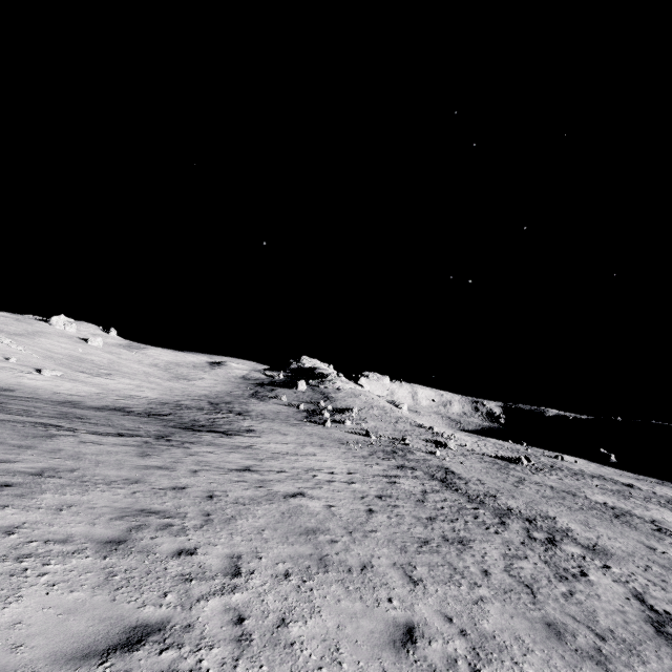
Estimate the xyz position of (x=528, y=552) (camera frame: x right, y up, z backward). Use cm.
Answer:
(719, -810, -1255)

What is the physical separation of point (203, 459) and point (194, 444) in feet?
12.3

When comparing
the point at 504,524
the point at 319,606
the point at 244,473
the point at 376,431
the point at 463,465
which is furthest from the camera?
the point at 376,431

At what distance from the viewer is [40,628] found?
12.2ft

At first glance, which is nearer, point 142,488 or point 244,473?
point 142,488

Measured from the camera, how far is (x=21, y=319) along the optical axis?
77.2 meters

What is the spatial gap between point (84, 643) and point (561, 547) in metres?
17.3

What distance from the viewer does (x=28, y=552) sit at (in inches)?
195

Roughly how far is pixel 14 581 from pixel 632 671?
10.5m

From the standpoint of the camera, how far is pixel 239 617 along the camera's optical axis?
485cm

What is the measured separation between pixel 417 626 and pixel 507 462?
53.6 metres

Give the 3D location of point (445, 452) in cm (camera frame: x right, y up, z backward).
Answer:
(1586, -1677, -4856)

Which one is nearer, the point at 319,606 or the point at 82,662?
the point at 82,662

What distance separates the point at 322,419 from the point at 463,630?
54.1 m

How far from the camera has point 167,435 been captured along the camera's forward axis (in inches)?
749

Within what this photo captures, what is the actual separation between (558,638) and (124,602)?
8.18 metres

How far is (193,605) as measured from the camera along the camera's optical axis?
4.84m

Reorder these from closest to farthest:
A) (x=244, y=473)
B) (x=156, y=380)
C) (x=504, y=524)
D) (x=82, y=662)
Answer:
(x=82, y=662) < (x=244, y=473) < (x=504, y=524) < (x=156, y=380)

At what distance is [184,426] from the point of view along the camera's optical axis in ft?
84.1

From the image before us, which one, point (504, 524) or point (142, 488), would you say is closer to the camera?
point (142, 488)

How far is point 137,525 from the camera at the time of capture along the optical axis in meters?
6.84

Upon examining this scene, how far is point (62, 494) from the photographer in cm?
727

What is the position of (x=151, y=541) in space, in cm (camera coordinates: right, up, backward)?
(-349, -388, -636)
